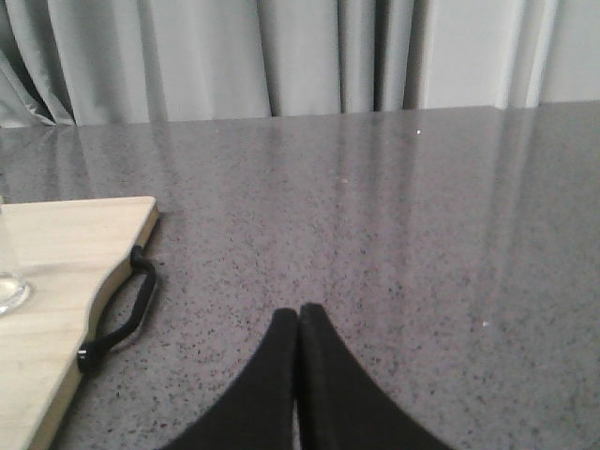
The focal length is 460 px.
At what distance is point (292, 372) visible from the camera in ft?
0.272

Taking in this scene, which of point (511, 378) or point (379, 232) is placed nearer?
point (511, 378)

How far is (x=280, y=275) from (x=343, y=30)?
0.467m

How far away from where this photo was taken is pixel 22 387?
20.9cm

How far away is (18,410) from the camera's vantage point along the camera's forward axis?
197mm

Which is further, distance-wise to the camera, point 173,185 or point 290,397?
point 173,185

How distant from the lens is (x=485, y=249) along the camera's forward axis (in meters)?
0.341

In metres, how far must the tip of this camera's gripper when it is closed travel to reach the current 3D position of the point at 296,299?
0.176

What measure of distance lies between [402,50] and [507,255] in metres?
0.432

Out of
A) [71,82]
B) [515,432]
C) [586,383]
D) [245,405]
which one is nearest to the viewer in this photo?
[245,405]

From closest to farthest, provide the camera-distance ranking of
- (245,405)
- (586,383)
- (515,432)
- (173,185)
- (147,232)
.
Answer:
(245,405)
(515,432)
(586,383)
(147,232)
(173,185)

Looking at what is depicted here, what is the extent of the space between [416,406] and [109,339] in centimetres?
16.1

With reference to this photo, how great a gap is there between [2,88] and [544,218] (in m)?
0.704

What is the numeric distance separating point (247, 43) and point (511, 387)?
57.2 centimetres

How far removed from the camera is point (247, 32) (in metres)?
0.650

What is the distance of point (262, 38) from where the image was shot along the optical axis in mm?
669

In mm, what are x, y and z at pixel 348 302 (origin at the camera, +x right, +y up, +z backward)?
(28, -55, -288)

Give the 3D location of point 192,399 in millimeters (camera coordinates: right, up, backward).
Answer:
(-53, -89, -223)

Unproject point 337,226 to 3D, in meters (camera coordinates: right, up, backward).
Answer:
(0.028, -0.009, -0.380)

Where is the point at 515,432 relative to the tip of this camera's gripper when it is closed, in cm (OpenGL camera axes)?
(9.1, -6.2, -8.3)

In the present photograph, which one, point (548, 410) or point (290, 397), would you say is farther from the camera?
point (548, 410)

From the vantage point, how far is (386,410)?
0.232 feet

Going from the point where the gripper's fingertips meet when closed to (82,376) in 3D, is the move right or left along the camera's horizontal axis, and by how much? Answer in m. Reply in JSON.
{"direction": "left", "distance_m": 0.112}

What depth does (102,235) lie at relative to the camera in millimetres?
342

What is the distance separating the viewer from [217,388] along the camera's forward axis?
0.749ft

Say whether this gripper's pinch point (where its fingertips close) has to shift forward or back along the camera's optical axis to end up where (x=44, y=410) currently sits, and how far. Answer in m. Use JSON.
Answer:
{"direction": "forward", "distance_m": 0.081}

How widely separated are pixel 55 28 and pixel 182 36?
6.46 inches
